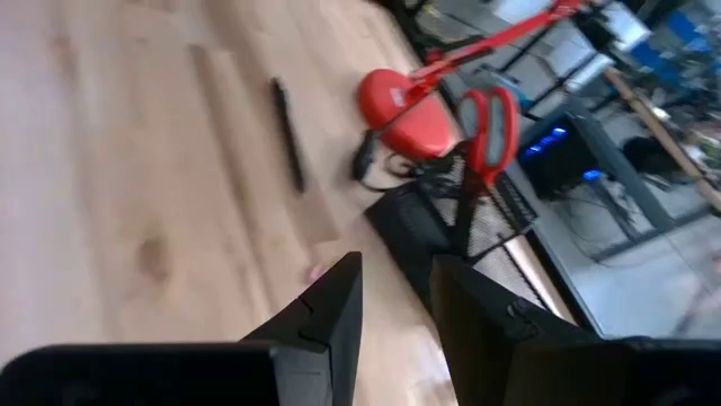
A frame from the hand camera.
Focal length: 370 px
- the dark pen at (286, 133) observed depth: 37 centimeters
- point (51, 270) observed depth: 21 centimeters
- point (308, 185) to point (353, 106) dist: 16 centimeters
- measured depth of point (444, 36): 338 centimeters
